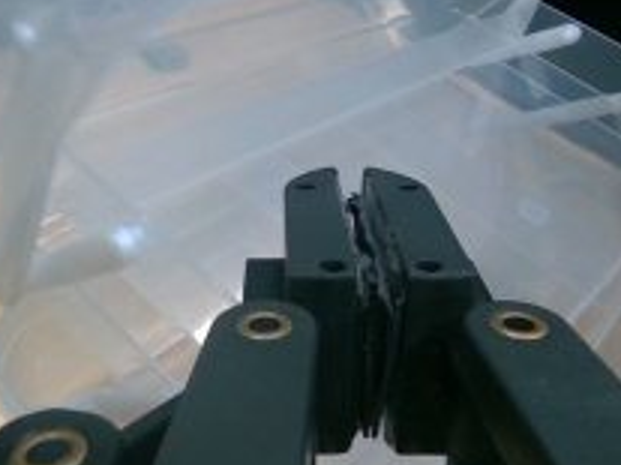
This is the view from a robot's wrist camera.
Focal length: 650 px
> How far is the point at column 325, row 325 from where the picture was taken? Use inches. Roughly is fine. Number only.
3
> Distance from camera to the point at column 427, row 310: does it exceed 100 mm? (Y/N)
N
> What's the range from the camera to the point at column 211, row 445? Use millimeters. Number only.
58
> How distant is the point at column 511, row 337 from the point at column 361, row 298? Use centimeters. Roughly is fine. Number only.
2
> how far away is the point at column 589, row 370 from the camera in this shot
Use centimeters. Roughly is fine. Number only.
7
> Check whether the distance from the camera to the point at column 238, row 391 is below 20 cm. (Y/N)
Y
